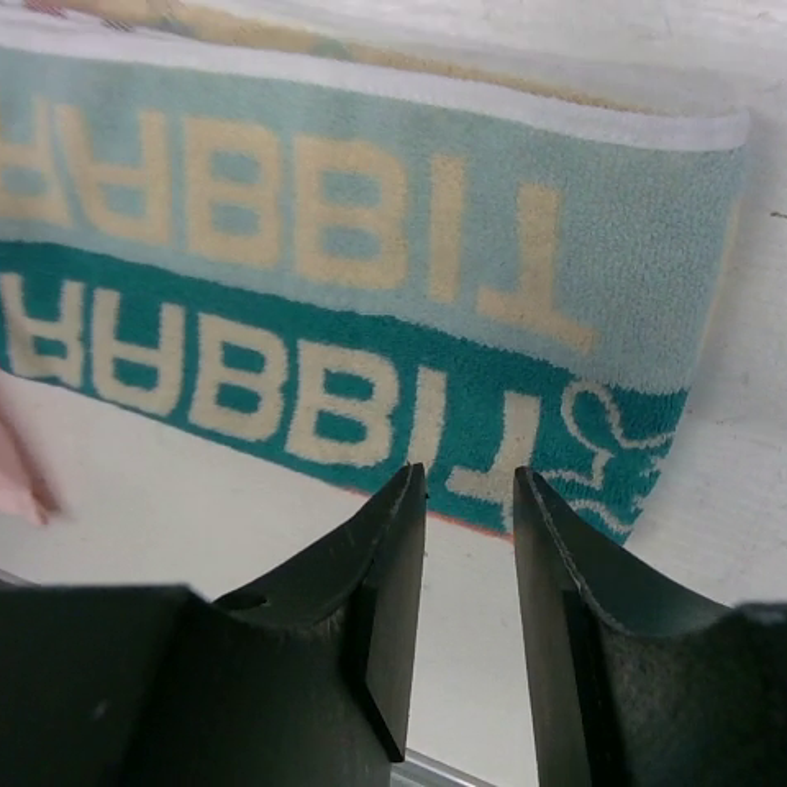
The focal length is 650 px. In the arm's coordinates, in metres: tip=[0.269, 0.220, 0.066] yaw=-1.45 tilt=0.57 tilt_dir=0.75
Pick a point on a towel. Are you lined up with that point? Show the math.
Towel: at (346, 269)
Spot straight below the gripper: (525, 403)
Gap right in the picture ≈ -0.055 m
Gap up in the picture ≈ 0.035 m
Picture right, in the arm's axes = (cos(yaw), sin(yaw)) = (cos(-1.45), sin(-1.45)) = (0.121, -0.993)
Picture up, in the arm's axes = (-sin(yaw), cos(yaw)) = (0.993, 0.121)
Move = gap right × picture right + gap up × picture up = -0.055 × (0.121, -0.993) + 0.035 × (0.993, 0.121) = (0.028, 0.059) m
Goal = tip + move = (0.269, 0.220) + (0.028, 0.059) = (0.297, 0.279) m
Distance to move = √(0.028² + 0.059²) = 0.065 m
Lined up (within 0.02 m)? 0.065 ≥ 0.02, so no
